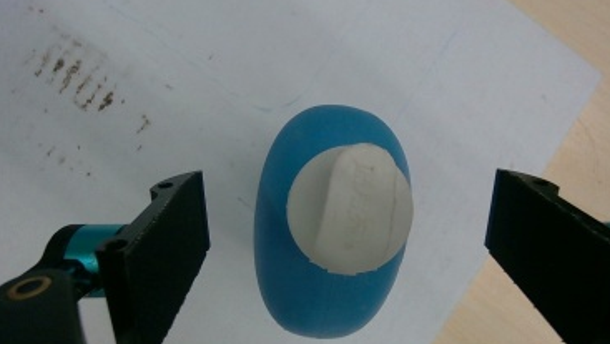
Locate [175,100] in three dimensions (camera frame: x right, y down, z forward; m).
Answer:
(-0.100, -0.055, 0.279)

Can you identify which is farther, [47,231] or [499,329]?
[499,329]

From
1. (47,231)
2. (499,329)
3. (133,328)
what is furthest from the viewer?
(499,329)

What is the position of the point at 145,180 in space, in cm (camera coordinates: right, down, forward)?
(-12.0, 0.6, 27.4)

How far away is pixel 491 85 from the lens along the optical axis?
0.986 ft

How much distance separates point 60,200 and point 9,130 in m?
0.065

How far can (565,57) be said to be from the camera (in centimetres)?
30.7

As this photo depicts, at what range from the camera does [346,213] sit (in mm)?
83

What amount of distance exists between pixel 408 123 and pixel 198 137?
6.57 inches

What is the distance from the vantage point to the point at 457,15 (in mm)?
301

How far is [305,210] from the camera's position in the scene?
0.288 feet

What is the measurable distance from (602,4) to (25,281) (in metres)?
0.456

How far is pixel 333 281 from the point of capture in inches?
4.53

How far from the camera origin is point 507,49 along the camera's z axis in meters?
0.303

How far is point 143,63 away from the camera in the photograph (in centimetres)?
27.8

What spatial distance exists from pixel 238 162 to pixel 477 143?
0.196 metres

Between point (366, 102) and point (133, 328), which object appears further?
point (366, 102)

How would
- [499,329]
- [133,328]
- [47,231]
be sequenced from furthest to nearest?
[499,329] → [47,231] → [133,328]

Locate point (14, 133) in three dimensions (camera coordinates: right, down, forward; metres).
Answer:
(-0.217, -0.029, 0.269)

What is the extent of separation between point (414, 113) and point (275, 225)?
21.5cm

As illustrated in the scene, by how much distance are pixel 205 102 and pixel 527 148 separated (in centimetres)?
26.8

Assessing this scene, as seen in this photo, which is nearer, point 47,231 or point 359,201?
point 359,201

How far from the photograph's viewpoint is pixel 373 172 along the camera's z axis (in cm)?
8.2
